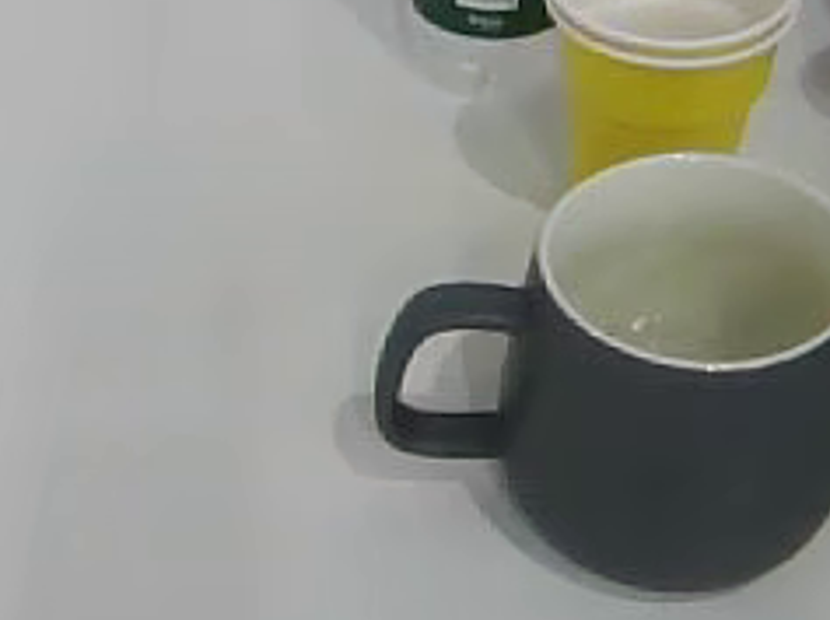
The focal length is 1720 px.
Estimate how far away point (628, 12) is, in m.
0.526
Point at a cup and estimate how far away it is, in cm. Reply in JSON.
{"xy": [670, 432], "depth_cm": 39.7}
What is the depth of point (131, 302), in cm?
52.3
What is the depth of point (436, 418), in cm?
46.1
